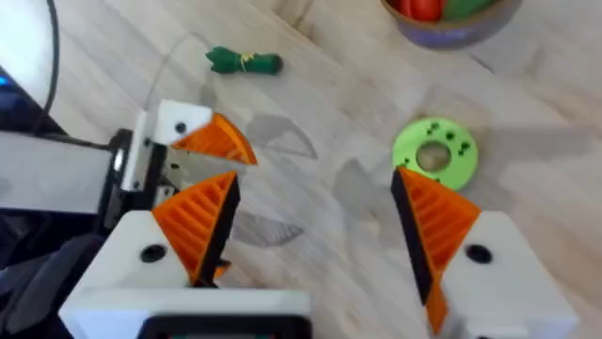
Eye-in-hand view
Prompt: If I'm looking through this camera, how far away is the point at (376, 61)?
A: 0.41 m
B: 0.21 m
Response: A

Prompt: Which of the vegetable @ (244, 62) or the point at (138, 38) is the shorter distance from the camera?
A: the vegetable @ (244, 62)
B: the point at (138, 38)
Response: A

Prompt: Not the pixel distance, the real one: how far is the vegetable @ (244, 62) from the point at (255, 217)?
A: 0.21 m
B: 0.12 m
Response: A

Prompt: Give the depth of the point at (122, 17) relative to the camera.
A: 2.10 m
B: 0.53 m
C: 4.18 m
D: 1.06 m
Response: B

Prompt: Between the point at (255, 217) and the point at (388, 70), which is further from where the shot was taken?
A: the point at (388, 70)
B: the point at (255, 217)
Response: B

